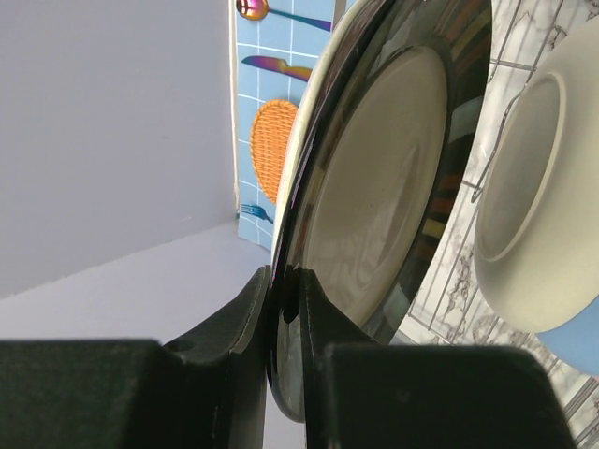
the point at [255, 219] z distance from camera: 74.2 centimeters.
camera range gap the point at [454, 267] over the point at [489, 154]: 6.6 centimeters.
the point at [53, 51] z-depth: 48.9 centimeters.
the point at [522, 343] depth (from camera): 38.8 centimeters.
